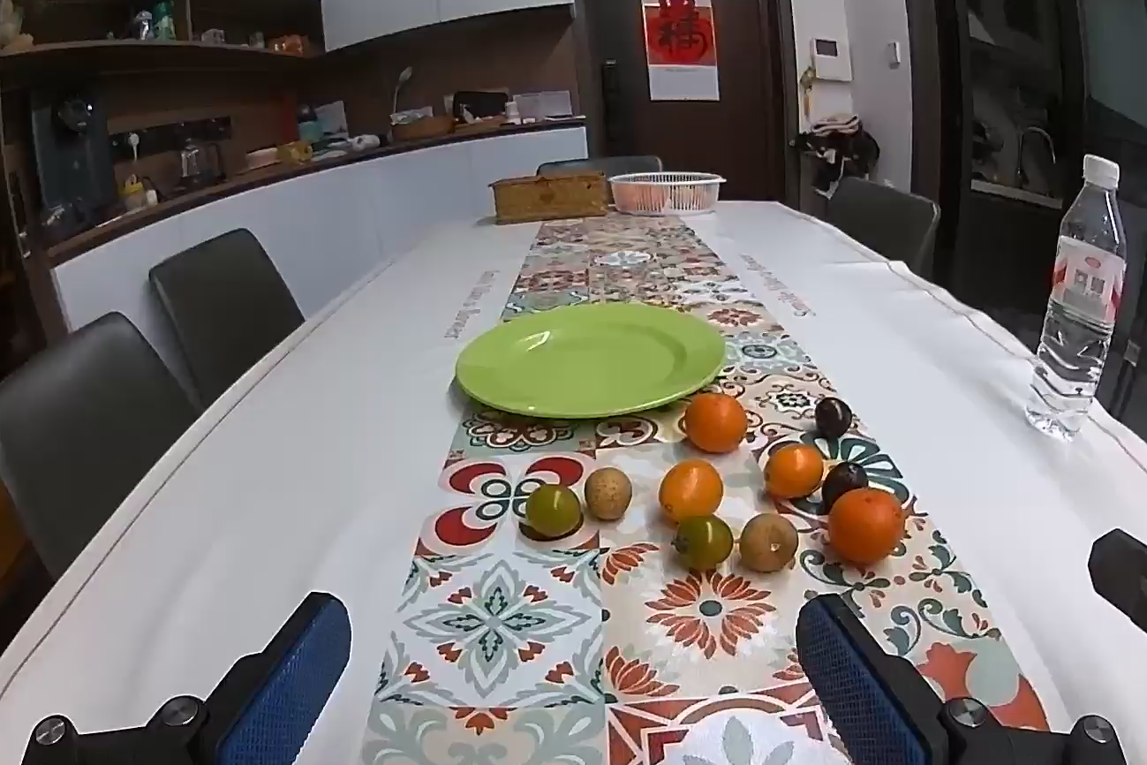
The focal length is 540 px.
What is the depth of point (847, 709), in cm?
8.0
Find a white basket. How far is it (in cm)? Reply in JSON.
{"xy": [675, 191], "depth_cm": 108.5}
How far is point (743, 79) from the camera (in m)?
2.069
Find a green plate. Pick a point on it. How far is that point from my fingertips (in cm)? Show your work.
Where the fingertips would meet: at (571, 584), depth ≈ 13.1 cm
Green plate: at (606, 359), depth ≈ 45.6 cm
Forward = object depth - fingertip depth = 45.6 - 13.1 = 32.5 cm
Right of the fingertips ≈ 2.8 cm
Down from the fingertips ≈ -10.6 cm
Straight-line distance = √(forward² + right² + down²) = √(32.5² + 2.8² + (-10.6)²) = 34.3 cm
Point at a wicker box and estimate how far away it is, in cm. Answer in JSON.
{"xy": [562, 195], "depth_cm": 111.5}
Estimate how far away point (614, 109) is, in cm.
218.4
